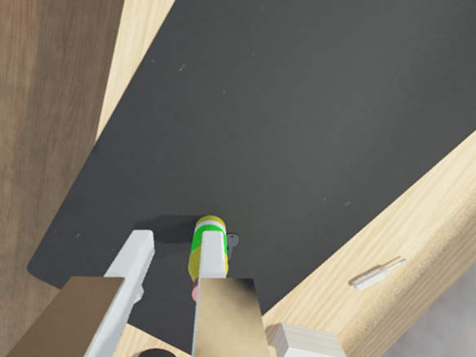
what move, relative to the hand itself, reaches the screwdriver
[A] right: 28.8 cm; down: 19.2 cm; forward: 18.5 cm
[B] right: 28.8 cm; up: 19.2 cm; forward: 18.5 cm
[C] left: 28.8 cm; down: 19.2 cm; forward: 18.5 cm
[D] left: 28.8 cm; up: 19.2 cm; forward: 18.5 cm
=> A
How far should the fingers shift up or down, in the wrist frame, to be in line with the key?
[A] up: 13.2 cm
[B] down: 13.2 cm
=> B
Must the end effector translate rightward to align with pixel (255, 61)?
[A] Yes
[B] No
=> A
How far left or right should I steer the arm to line up with the block?
[A] right: 18.5 cm
[B] left: 18.5 cm
=> A
If the end effector should aim straight at pixel (152, 309), what in-plane move is needed?
[A] left: 9.4 cm; up: 28.2 cm
[B] right: 9.4 cm; down: 28.2 cm
[C] left: 9.4 cm; down: 28.2 cm
[D] right: 9.4 cm; up: 28.2 cm
=> C
How long is a straight line from the fingertips to pixel (182, 7)?
[A] 12.4 cm
[B] 26.9 cm
=> B
